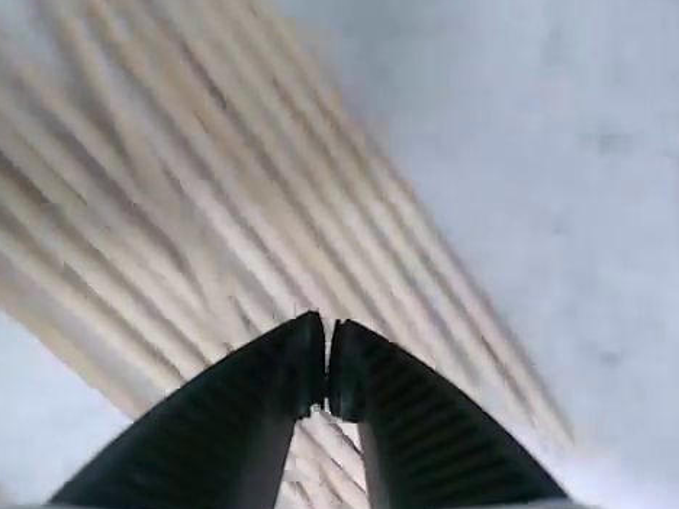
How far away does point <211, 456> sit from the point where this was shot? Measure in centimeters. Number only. 9.3
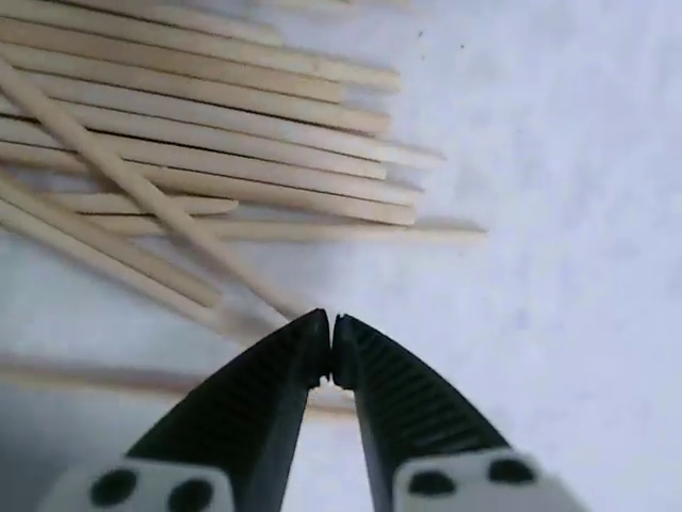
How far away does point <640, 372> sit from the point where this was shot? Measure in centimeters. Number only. 16.3
